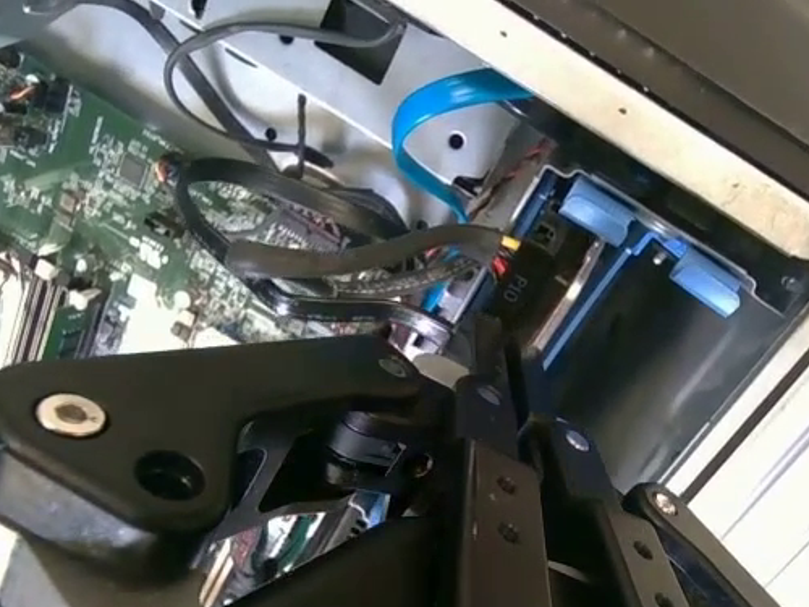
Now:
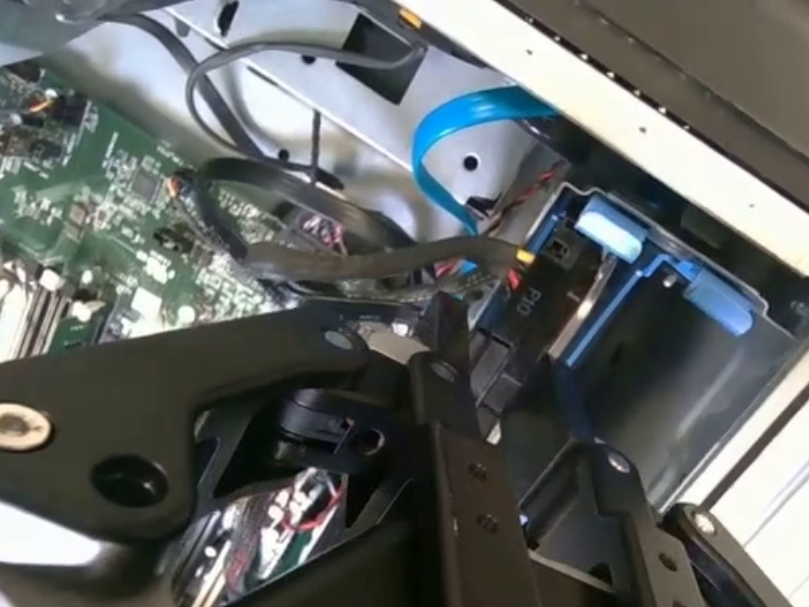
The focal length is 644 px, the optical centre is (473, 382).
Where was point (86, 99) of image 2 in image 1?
[68, 83]
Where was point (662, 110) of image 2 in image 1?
[644, 91]
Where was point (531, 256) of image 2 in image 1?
[517, 242]
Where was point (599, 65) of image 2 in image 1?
[577, 46]
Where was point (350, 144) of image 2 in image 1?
[336, 122]
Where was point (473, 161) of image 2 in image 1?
[458, 139]
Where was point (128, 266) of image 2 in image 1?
[122, 253]
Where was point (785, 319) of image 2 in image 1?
[774, 297]
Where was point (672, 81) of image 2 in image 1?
[652, 61]
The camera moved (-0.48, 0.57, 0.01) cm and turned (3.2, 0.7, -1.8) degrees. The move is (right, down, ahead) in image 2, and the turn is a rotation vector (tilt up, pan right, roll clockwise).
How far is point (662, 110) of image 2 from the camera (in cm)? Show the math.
Same point in image 1: (644, 91)
Lens distortion: small
With the camera's turn undone = (644, 91) rotated by (-3.2, -0.7, 1.8) degrees = (640, 139)
Shift in y = 139 - 110 = 29 px
Pixels from centre = 139 - 382 = -243 px
Depth = (focal length * move down - pixels from centre * move ahead) / shift = (644 * 0.57 - (-243) * 0.01) / 29 = (367.08 - (-2.43)) / 29 = 369.51 / 29 = 12.7 cm
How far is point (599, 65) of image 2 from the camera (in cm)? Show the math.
Same point in image 1: (577, 46)
Lens distortion: small
With the camera's turn undone = (577, 46) rotated by (-3.2, -0.7, 1.8) degrees = (576, 94)
Shift in y = 94 - 65 = 29 px
Pixels from centre = 94 - 382 = -288 px
Depth = (focal length * move down - pixels from centre * move ahead) / shift = (644 * 0.57 - (-288) * 0.01) / 29 = (367.08 - (-2.88)) / 29 = 369.96 / 29 = 12.8 cm
